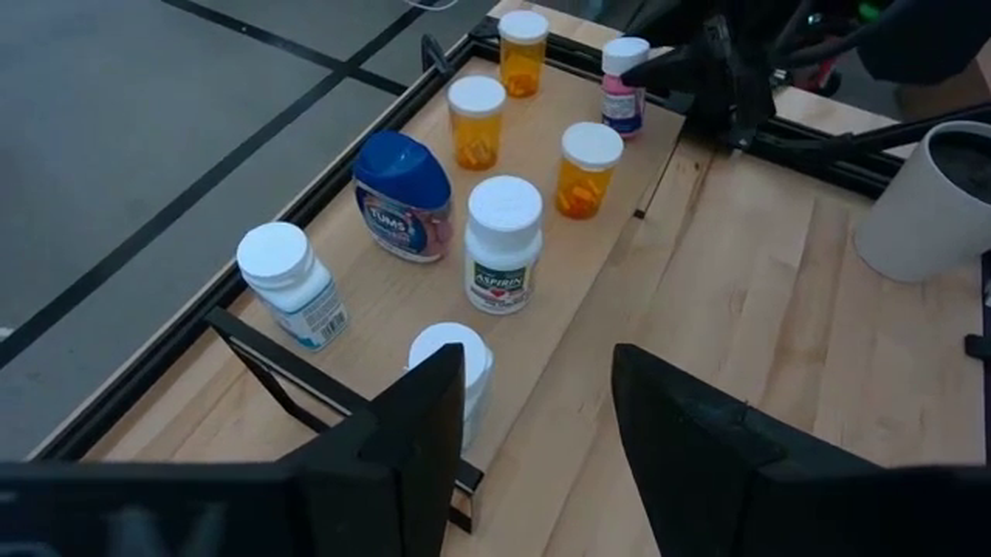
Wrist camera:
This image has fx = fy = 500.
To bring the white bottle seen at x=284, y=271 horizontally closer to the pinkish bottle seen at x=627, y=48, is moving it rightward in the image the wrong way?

No.

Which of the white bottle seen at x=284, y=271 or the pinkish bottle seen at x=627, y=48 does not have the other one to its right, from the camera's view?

The pinkish bottle.

